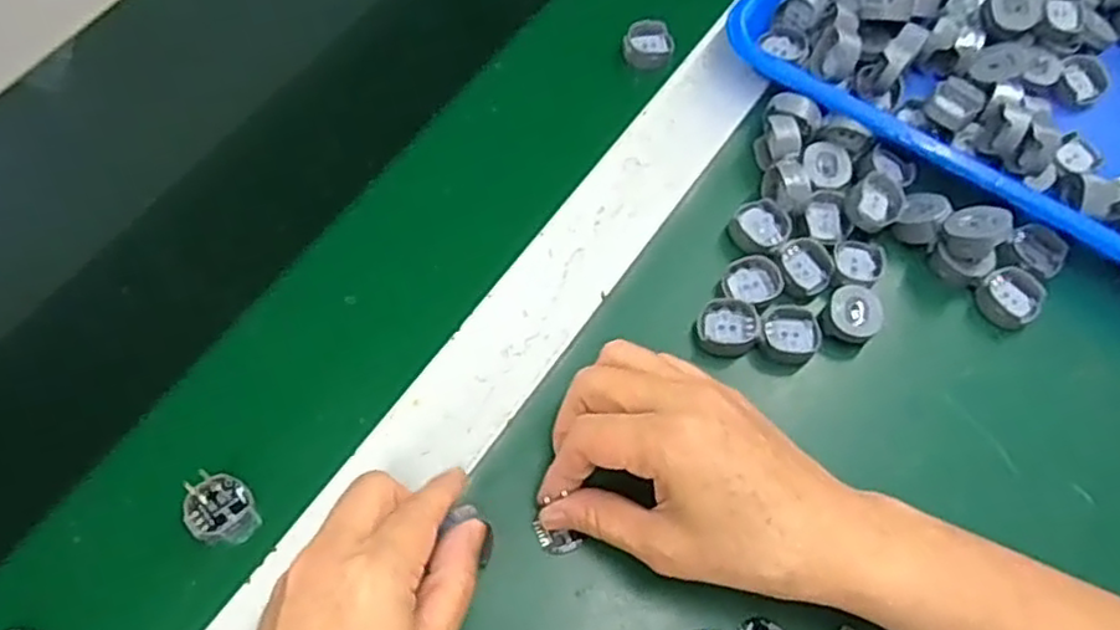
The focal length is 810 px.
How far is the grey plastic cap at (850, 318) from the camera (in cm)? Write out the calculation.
Edges: (854, 283), (854, 345)
Real size ~ 3.0 cm
Apparent size = 345 - 283 = 62 px
Depth = focal length * real size / apparent size = 810 * 3.0 / 62 = 39.2 cm
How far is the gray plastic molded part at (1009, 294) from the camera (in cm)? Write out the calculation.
Edges: (987, 274), (1034, 321)
Real size ~ 3.4 cm
Apparent size = sqrt((1034 - 987)**2 + (321 - 274)**2) = 66 px
Depth = focal length * real size / apparent size = 810 * 3.4 / 66 = 41.7 cm
